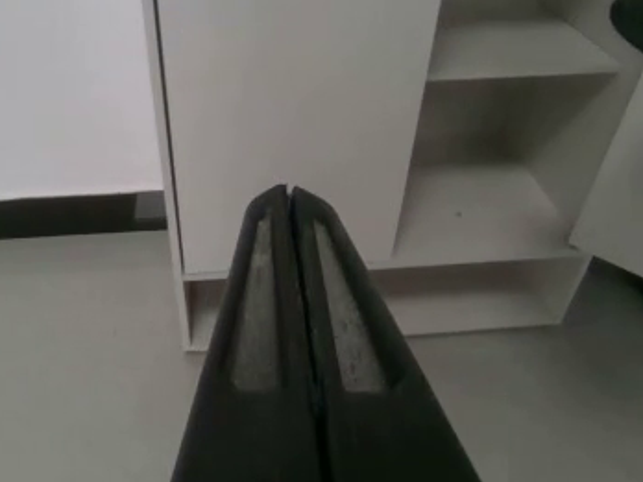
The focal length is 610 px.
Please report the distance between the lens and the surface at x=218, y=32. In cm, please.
42.8 cm

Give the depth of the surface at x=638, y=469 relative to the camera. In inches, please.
23.8 in

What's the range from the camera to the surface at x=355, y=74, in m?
0.470 m

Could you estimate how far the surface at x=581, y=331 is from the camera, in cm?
72.4 cm

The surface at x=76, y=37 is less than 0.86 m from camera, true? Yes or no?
yes

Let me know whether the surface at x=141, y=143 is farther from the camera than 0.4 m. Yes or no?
yes

